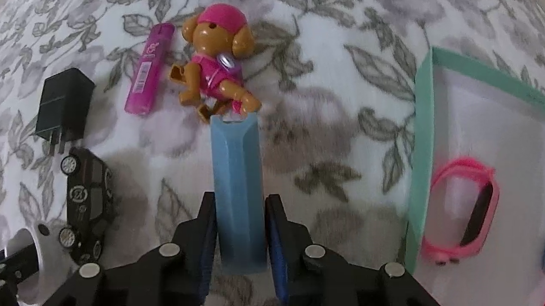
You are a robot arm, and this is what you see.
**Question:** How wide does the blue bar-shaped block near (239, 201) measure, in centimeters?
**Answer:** Just about 1.9 centimeters.

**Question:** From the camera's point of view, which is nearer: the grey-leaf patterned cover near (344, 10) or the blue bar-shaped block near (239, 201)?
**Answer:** The closer one is the blue bar-shaped block.

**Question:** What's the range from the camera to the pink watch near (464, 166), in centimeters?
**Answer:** That's 10.7 centimeters.

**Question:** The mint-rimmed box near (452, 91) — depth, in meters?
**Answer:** About 0.137 meters from the camera.

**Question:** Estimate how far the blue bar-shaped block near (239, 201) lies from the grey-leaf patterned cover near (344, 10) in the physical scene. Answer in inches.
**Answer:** Estimated: 6.8 inches.

